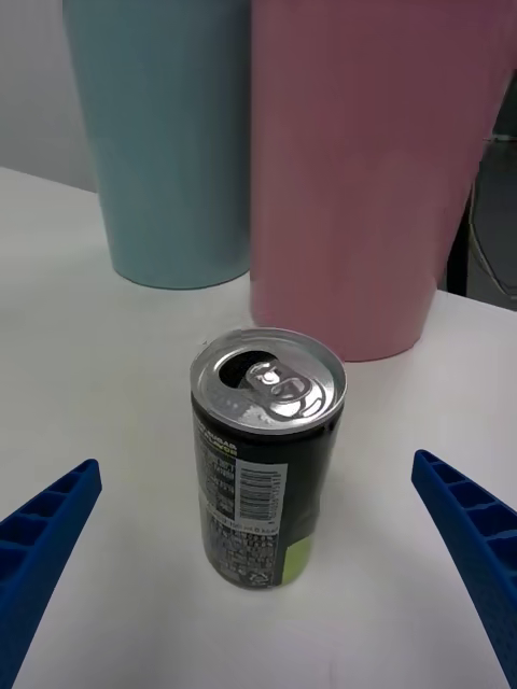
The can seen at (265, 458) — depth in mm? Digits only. 128
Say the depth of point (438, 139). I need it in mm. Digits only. 224
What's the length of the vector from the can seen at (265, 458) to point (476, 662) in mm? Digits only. 128
